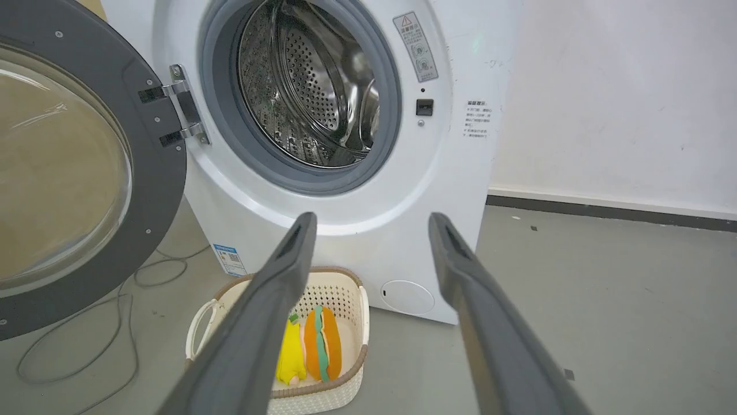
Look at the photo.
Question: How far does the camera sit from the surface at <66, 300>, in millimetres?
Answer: 406 millimetres

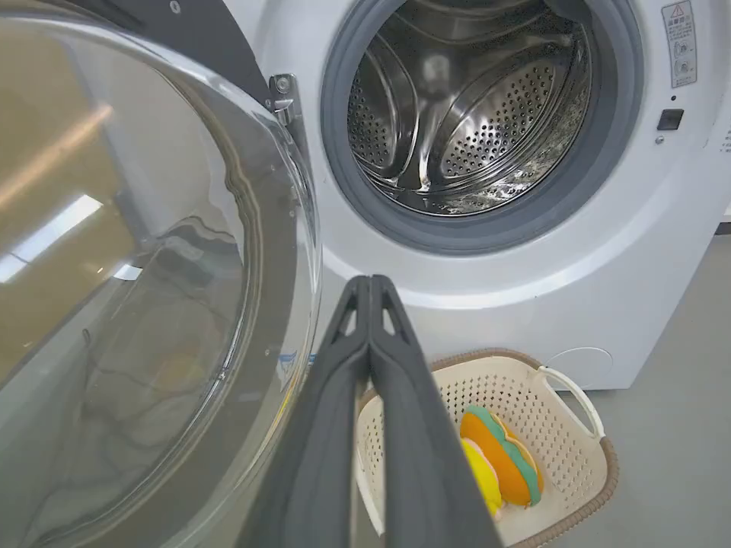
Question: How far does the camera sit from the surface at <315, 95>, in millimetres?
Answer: 388 millimetres

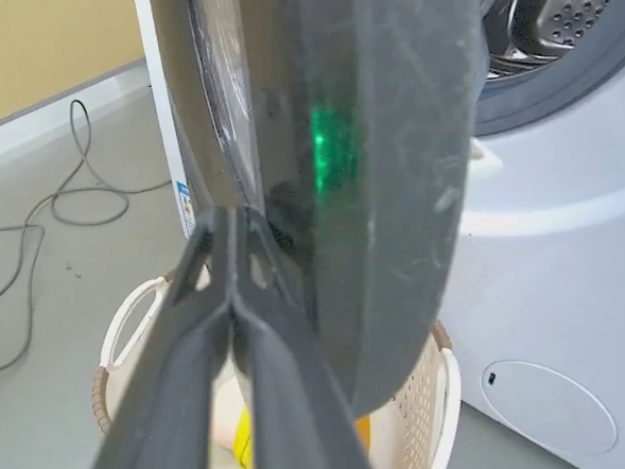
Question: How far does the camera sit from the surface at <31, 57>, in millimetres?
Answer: 998 millimetres

